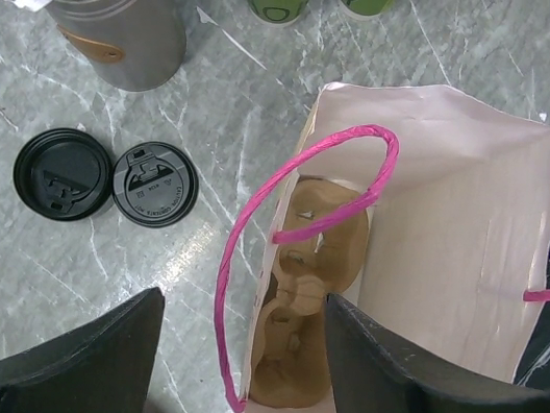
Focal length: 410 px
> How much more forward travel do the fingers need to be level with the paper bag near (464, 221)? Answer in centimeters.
Roughly 9 cm
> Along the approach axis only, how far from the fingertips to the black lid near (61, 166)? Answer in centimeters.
Roughly 25 cm
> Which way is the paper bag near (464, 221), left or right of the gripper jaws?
Right
